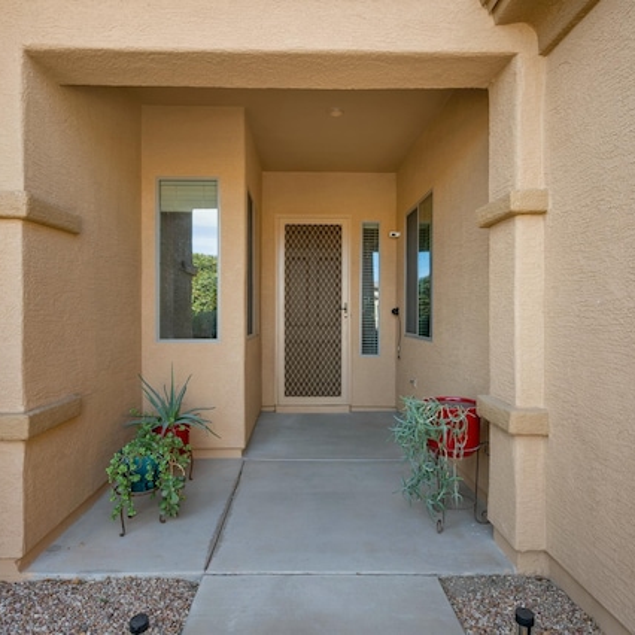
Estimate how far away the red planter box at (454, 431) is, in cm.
251.0
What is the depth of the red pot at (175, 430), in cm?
325.2
